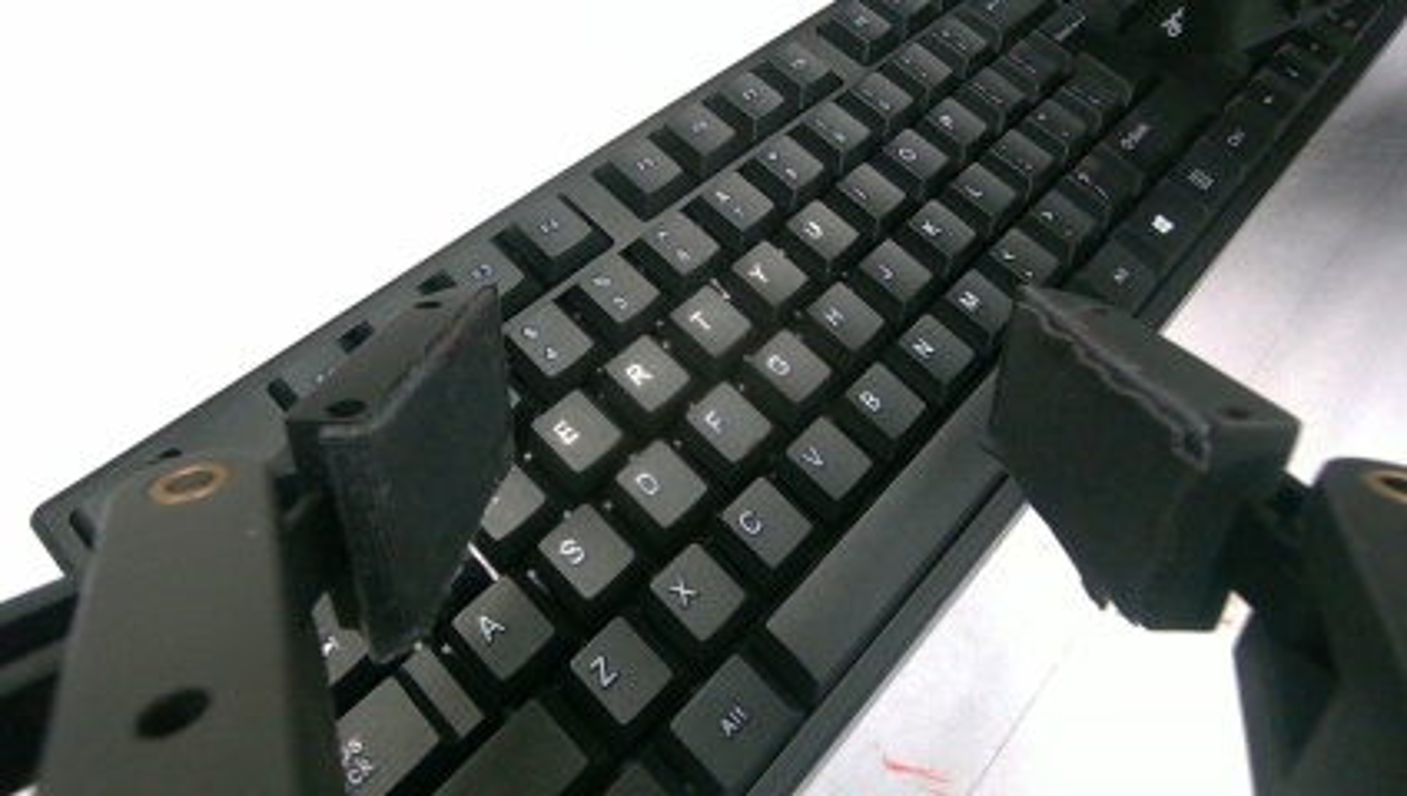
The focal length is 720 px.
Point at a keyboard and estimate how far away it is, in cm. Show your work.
Location: (758, 273)
Edges: (631, 131), (938, 608)
Size in pixels = √((938 − 631)² + (608 − 131)²) = 567 px
Real size ≈ 13.1 cm
Depth = focal length × real size ÷ size in pixels = 720 × 13.1 ÷ 567 = 16.6 cm
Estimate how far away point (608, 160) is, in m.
0.17
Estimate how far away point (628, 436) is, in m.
0.14
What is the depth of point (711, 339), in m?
0.15
